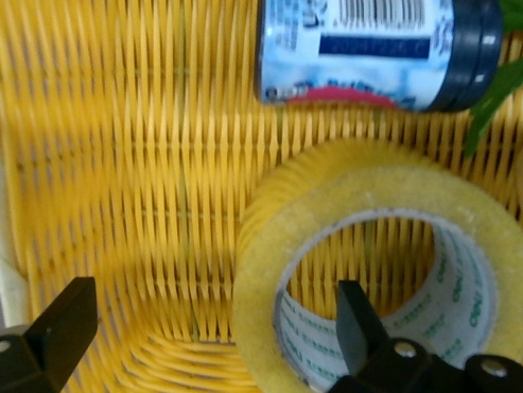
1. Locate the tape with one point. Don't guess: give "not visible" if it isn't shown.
[388, 276]
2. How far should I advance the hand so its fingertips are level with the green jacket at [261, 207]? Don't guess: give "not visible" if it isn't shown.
not visible
